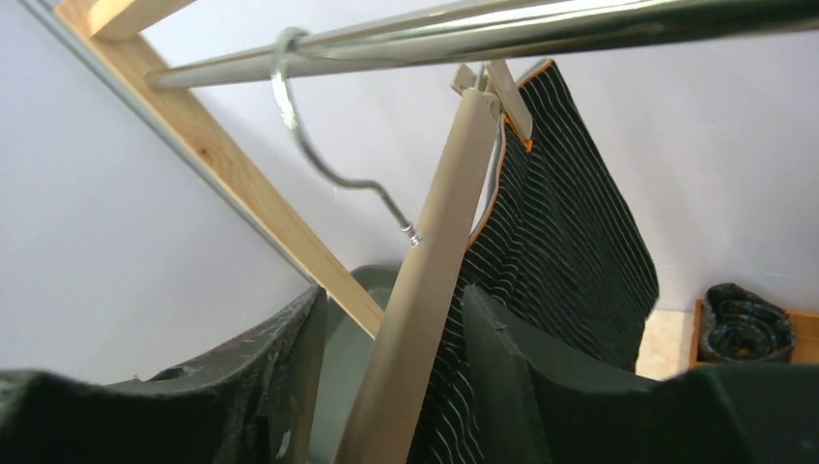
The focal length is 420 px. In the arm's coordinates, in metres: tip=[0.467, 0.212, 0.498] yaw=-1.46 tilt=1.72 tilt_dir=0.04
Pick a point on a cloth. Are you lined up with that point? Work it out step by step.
Cloth: at (558, 260)
Going straight down, the gripper lands at: (400, 295)
Error right in the image ≈ 0.057 m
Error up in the image ≈ 0.054 m
Image right, in the arm's axes = (cos(yaw), sin(yaw)) = (cos(-1.46), sin(-1.46)) = (0.111, -0.994)
Image up, in the arm's axes = (-sin(yaw), cos(yaw)) = (0.994, 0.111)
Move = error right * image right + error up * image up = 0.057 * (0.111, -0.994) + 0.054 * (0.994, 0.111) = (0.060, -0.051) m
New position = tip + move = (0.467, 0.212) + (0.060, -0.051) = (0.527, 0.161) m
Distance to move = sqrt(0.060^2 + (-0.051)^2) = 0.079 m
Lined up (within 0.02 m)? 0.079 >= 0.02, so no
